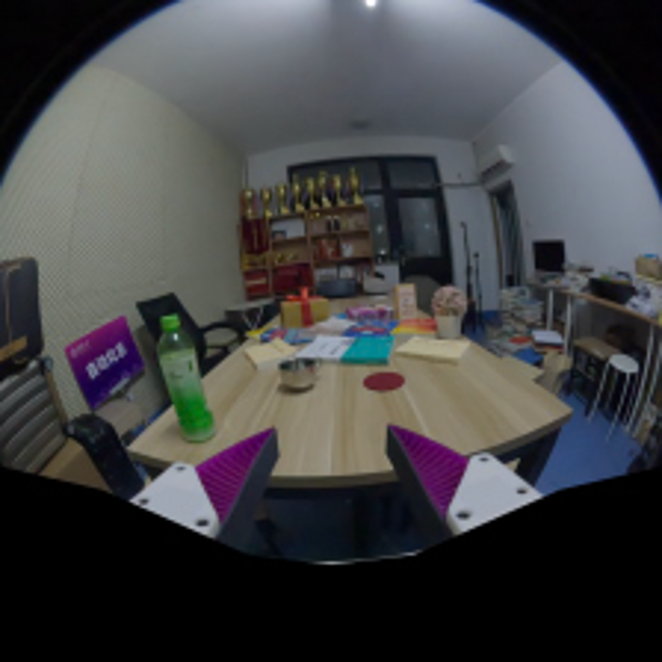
Operator: what is distance of point (421, 164) to the camera
Measure in centimeters. No need to be exact. Write numbers in words.
Robot: Three hundred twenty-six centimetres
Operator: Find a round pink coaster-like disc and give the pixel.
Robot: (382, 382)
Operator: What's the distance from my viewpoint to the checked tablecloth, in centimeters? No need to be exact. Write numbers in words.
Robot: Not in this picture
Operator: Guess how far the small grey cup is from the lens. Measure in centimeters. No need to be exact. Write numbers in words.
Robot: Fifty-seven centimetres
Operator: From where this photo was taken, how far away is the long wooden table located at (311, 415), in centimeters? No need to be exact. Write numbers in words.
Robot: Forty-six centimetres
